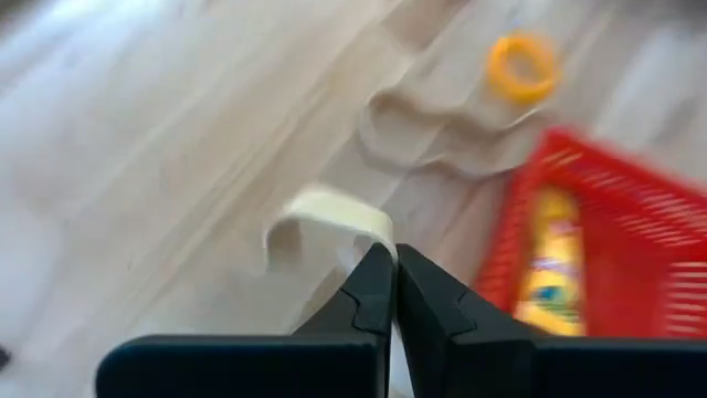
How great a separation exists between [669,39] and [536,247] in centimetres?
24.1

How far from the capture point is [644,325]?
22.8cm

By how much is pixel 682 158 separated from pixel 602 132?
0.212 feet

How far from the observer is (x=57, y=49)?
22.6 cm

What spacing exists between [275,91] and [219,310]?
0.14 m

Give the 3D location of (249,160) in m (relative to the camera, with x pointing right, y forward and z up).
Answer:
(-0.067, 0.224, 0.026)

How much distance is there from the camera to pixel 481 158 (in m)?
0.24

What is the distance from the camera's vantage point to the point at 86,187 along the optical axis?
0.21m

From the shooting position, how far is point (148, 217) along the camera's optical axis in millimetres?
209

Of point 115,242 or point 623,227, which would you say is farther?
point 623,227

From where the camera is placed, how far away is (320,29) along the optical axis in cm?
25.2

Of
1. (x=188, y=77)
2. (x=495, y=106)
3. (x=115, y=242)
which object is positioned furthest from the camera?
(x=495, y=106)

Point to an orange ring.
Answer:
(521, 66)

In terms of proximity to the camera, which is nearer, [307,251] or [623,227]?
[307,251]

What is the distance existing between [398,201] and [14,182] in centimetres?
22.5

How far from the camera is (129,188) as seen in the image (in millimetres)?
211

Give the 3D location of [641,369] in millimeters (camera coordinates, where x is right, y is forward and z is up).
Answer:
(28, 35, -17)

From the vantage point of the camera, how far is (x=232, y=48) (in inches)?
9.48

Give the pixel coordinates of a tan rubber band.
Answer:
(328, 213)
